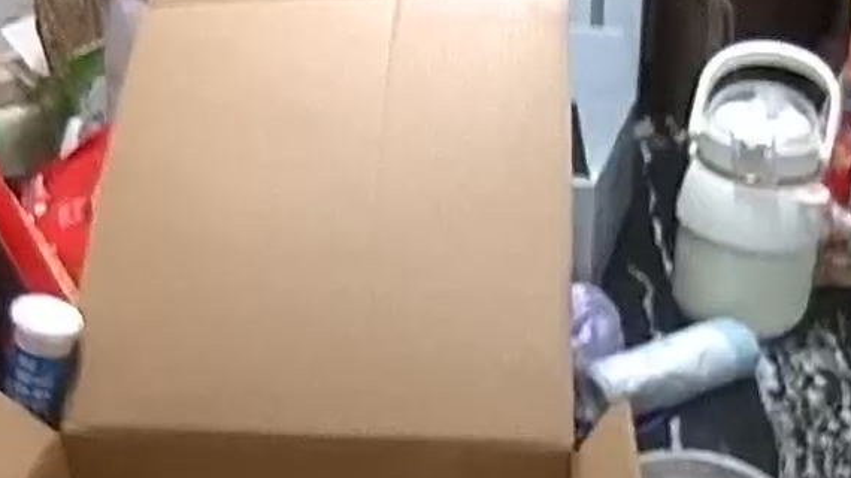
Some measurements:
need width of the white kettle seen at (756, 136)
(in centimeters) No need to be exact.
9 cm

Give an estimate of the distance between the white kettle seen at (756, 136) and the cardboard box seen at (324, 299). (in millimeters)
293 mm

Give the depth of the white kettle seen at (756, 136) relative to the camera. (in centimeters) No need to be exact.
55 cm

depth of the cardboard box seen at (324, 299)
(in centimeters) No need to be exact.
39 cm

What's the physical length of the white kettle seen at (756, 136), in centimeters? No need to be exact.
19 cm

